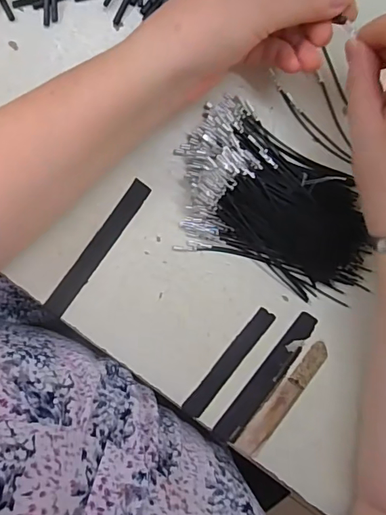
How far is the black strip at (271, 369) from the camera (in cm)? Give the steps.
Edges: (313, 317), (219, 439)
True size ≈ 11.7 cm
Size in pixels = sqrt((313 - 219)^2 + (439 - 317)^2) = 154 px
Focal length ≈ 450 px
Depth = focal length * true size / size in pixels = 450 * 11.7 / 154 = 34.2 cm
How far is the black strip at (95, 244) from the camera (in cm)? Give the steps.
Edges: (144, 184), (49, 315)
True size ≈ 12.0 cm
Size in pixels = sqrt((144 - 49)^2 + (315 - 184)^2) = 162 px
Depth = focal length * true size / size in pixels = 450 * 12.0 / 162 = 33.3 cm
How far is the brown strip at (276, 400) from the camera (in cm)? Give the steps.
Edges: (323, 341), (241, 453)
True size ≈ 10.6 cm
Size in pixels = sqrt((323 - 241)^2 + (453 - 341)^2) = 139 px
Depth = focal length * true size / size in pixels = 450 * 10.6 / 139 = 34.3 cm
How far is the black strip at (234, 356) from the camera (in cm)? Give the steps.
Edges: (269, 312), (187, 414)
True size ≈ 9.9 cm
Size in pixels = sqrt((269 - 187)^2 + (414 - 312)^2) = 131 px
Depth = focal length * true size / size in pixels = 450 * 9.9 / 131 = 34.0 cm
